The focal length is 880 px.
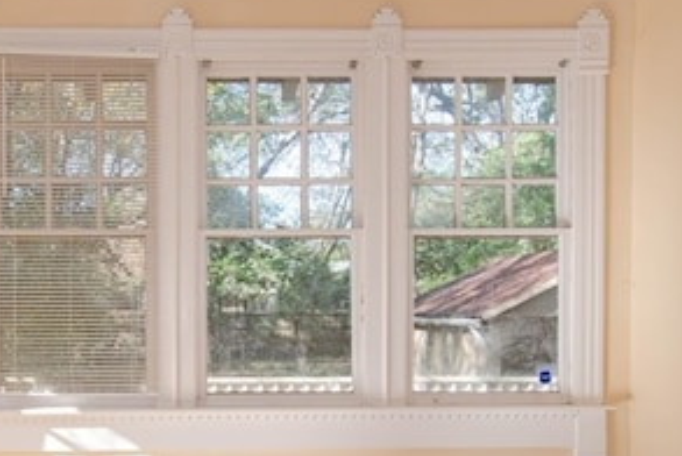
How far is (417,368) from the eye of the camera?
14.9ft

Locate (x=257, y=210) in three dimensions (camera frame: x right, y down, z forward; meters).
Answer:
(-0.42, -0.09, 4.43)

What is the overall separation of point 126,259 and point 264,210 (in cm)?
73

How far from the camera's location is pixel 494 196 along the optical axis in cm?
467

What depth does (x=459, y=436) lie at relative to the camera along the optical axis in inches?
175

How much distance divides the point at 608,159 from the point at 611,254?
47cm

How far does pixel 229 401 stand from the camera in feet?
14.1

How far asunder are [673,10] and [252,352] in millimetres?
2514

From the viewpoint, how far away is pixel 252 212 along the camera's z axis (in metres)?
4.43

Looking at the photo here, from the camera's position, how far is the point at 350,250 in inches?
177

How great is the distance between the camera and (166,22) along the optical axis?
4346mm

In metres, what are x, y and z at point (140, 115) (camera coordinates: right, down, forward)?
(-0.99, -0.56, 4.33)

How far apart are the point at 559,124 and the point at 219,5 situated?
1803 mm

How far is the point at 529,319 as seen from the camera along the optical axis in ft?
15.3

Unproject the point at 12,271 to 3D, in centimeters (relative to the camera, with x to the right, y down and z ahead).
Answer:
(-159, 20, 412)

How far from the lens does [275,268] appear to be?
442cm

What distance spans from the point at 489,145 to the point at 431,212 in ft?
1.49

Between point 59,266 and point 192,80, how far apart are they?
112 cm
